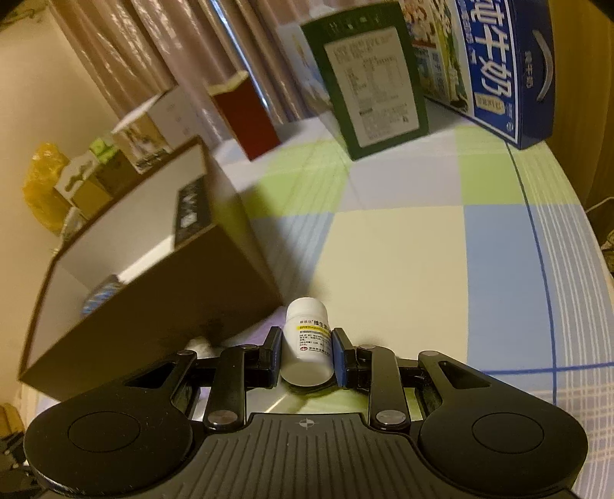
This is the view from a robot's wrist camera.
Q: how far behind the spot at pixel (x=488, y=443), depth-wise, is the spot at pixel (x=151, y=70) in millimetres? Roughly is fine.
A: 1078
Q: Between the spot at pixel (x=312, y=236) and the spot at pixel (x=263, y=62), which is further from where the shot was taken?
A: spot at pixel (x=263, y=62)
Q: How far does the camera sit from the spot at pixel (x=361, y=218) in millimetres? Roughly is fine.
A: 306
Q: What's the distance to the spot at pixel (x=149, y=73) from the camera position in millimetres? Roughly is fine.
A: 1138
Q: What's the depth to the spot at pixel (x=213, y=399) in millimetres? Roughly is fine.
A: 65
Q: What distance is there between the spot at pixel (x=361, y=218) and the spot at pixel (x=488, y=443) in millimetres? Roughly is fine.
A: 279
